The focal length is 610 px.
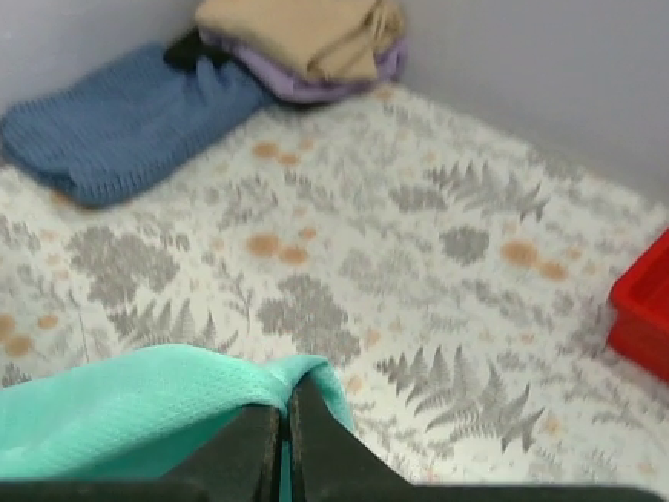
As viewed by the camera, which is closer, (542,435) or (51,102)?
(542,435)

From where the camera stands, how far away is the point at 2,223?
73.1 cm

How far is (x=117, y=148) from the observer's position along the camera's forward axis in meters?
0.781

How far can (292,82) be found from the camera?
829 millimetres

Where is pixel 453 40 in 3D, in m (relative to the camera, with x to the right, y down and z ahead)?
(0.163, -0.290, 0.873)

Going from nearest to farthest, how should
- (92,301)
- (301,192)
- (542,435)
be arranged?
(542,435) < (92,301) < (301,192)

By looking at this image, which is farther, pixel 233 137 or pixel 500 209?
pixel 233 137

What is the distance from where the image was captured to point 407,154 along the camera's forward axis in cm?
81.7

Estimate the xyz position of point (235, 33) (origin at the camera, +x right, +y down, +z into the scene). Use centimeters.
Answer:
(-14.1, -30.6, 86.7)

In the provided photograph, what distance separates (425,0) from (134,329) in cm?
60.1

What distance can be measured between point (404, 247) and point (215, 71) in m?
0.409

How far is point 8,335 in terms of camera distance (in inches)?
23.91

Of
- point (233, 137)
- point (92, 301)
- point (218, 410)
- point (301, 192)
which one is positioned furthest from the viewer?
point (233, 137)

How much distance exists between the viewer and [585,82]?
77.0 centimetres

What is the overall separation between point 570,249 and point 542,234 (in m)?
0.035

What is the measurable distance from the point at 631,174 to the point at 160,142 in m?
0.597

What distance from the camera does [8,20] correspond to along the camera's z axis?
0.776 meters

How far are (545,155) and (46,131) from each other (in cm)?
66.1

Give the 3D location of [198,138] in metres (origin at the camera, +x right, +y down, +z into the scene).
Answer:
(-0.181, -0.148, 0.805)

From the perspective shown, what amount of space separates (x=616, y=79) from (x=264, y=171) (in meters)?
0.434

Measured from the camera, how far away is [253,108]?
86.8 cm

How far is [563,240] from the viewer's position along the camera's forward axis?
70.0 cm

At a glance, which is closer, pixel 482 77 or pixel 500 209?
pixel 500 209
